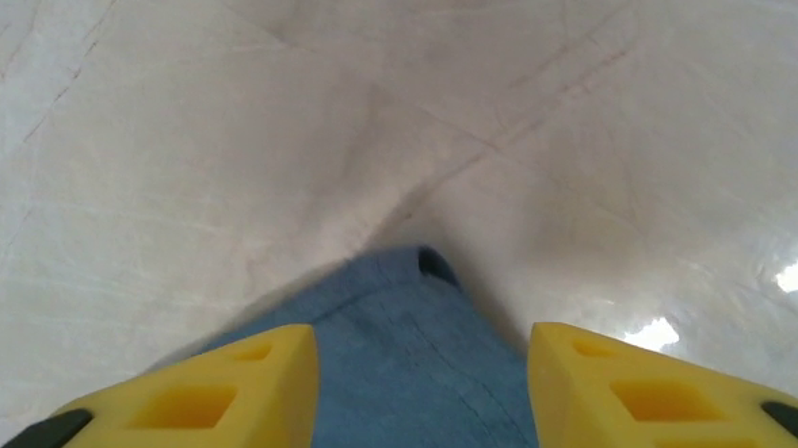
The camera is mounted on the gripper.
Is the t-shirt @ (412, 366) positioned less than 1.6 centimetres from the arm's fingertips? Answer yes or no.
No.
